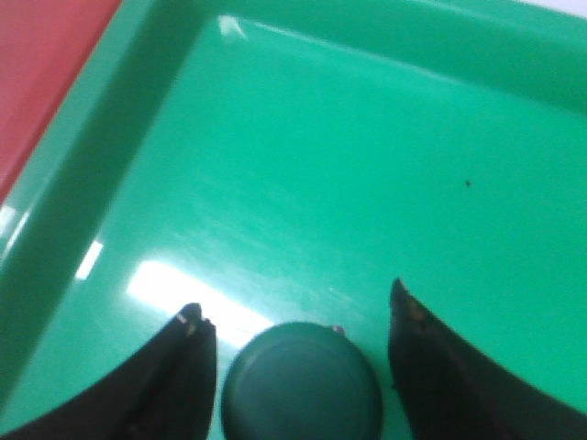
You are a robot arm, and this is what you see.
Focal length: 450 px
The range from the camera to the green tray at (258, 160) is 0.206 m.
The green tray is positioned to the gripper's left.
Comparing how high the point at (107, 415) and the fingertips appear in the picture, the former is lower.
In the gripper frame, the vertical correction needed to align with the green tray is 0.019 m up.
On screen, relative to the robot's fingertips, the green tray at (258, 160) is higher.
